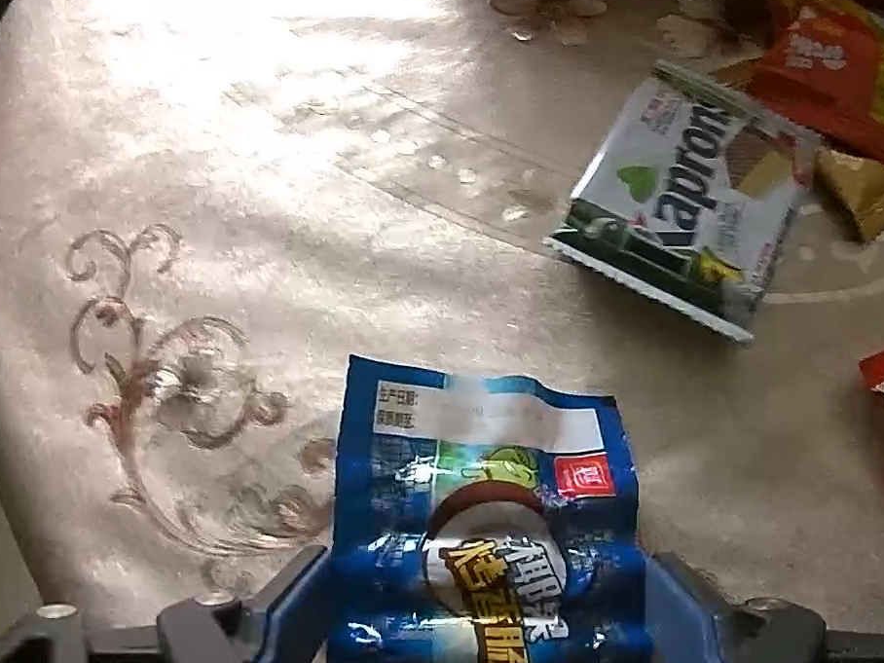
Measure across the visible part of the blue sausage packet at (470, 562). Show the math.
Physical span ≈ 6.1 cm
Endpoints: (332, 562), (644, 562)
Apparent span = 644 − 332 = 312 px
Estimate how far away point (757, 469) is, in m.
0.17
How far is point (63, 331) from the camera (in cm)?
17.6
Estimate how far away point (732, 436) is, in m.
0.17
